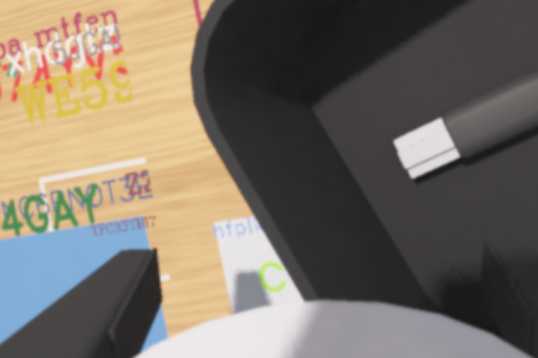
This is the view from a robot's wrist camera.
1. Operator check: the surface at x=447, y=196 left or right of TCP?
right
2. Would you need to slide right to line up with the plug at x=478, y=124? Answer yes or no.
yes
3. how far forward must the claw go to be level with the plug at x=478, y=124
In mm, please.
30 mm
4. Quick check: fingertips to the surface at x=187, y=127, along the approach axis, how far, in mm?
70 mm
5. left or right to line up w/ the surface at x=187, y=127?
left
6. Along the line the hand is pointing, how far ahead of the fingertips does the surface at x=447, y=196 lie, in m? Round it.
0.04 m
